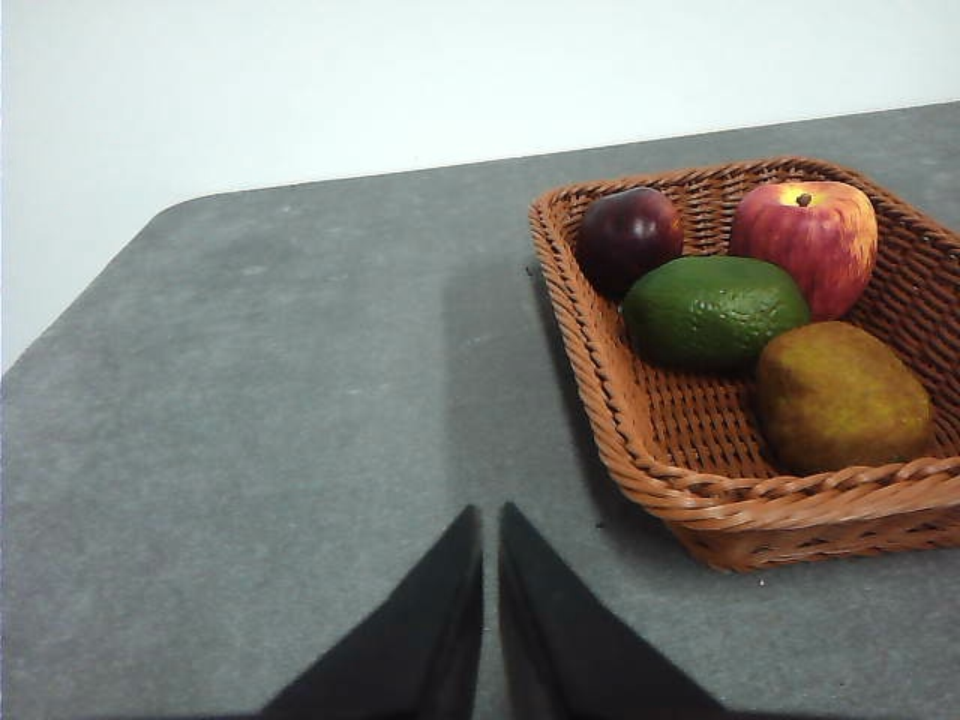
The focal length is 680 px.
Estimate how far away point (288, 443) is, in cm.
34.0
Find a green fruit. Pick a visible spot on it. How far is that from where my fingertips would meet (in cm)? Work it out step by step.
Where the fingertips would meet: at (496, 524), depth ≈ 12.3 cm
Green fruit: at (705, 311), depth ≈ 30.6 cm
Forward = object depth − fingertip depth = 30.6 − 12.3 = 18.3 cm
Right of the fingertips ≈ 9.5 cm
Down from the fingertips ≈ -5.2 cm
Distance = √(forward² + right² + down²) = √(18.3² + 9.5² + (-5.2)²) = 21.3 cm
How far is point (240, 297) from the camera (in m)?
0.490
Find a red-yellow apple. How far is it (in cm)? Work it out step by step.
Location: (815, 228)
Edge pixels: (754, 189), (868, 280)
Apparent span = √((868 − 754)² + (280 − 189)²) = 146 px
Real span ≈ 7.1 cm
Distance from the camera = focal length × real span ÷ apparent span = 680 × 7.1 ÷ 146 = 33.1 cm
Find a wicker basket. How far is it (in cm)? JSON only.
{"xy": [684, 453], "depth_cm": 28.9}
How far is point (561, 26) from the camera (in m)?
0.646
